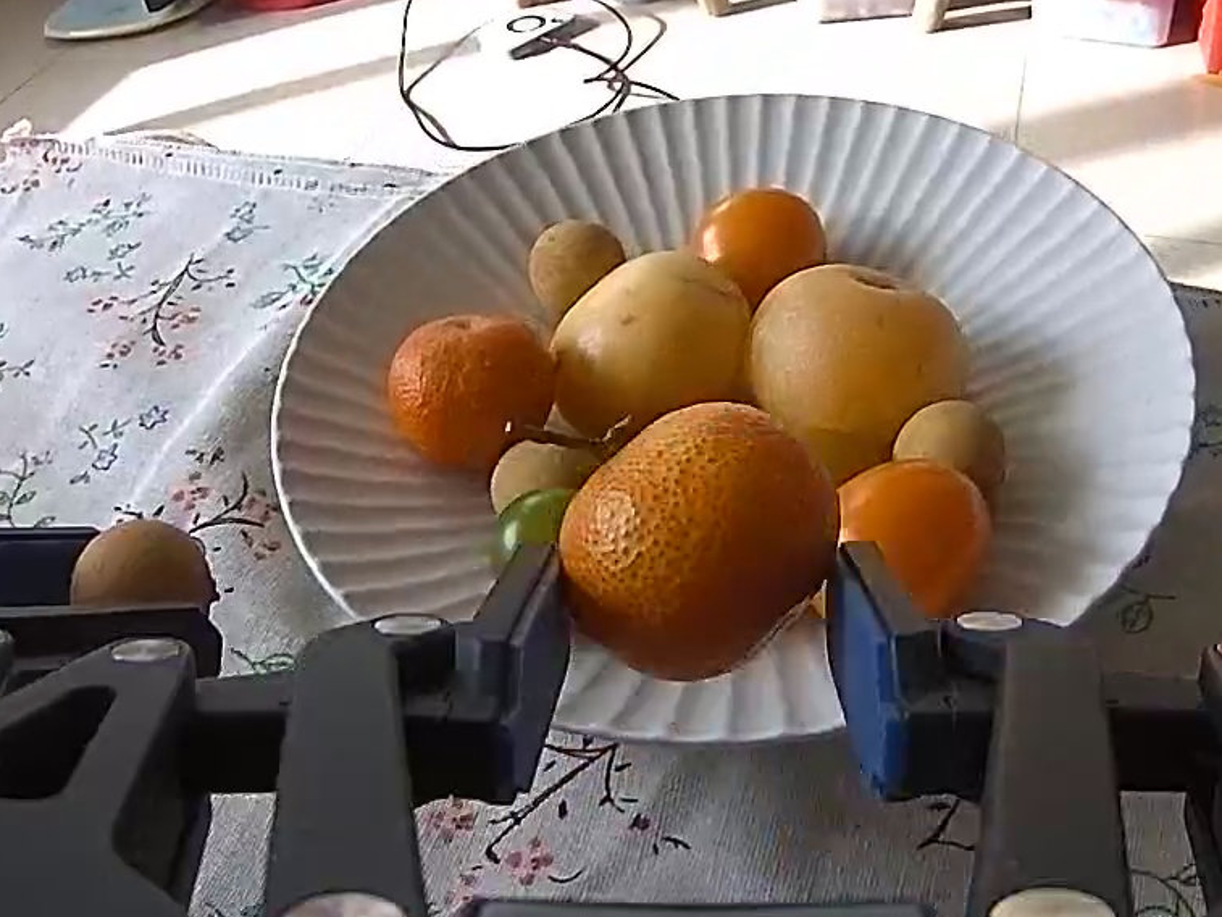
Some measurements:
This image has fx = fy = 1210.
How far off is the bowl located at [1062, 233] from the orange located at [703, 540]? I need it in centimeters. 19.3 centimetres
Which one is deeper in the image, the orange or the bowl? the bowl
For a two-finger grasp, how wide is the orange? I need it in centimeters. 3.3 centimetres
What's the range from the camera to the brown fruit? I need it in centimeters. 18.1 centimetres
